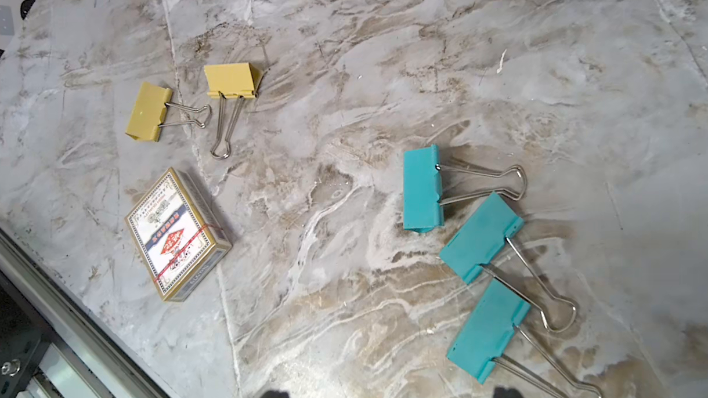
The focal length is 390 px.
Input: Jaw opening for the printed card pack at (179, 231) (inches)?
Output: About 2.6 in
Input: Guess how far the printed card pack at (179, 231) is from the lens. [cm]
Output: About 30.7 cm
